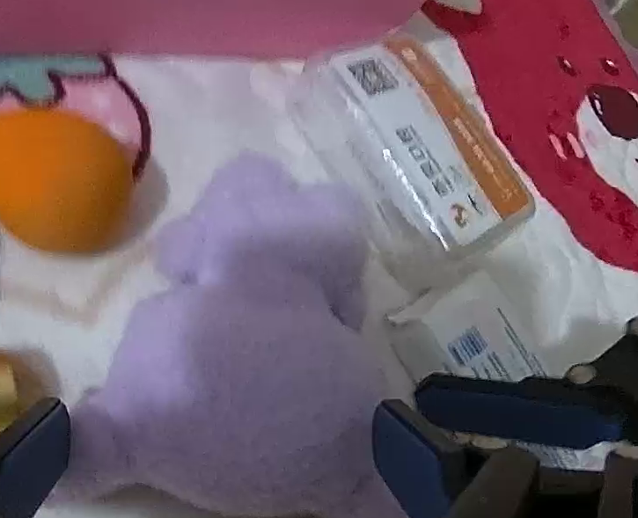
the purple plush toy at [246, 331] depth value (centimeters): 15.1
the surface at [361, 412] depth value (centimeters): 15.6
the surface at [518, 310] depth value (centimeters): 24.8
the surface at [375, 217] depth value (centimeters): 23.3
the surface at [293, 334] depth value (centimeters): 15.4
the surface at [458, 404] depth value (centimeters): 17.7
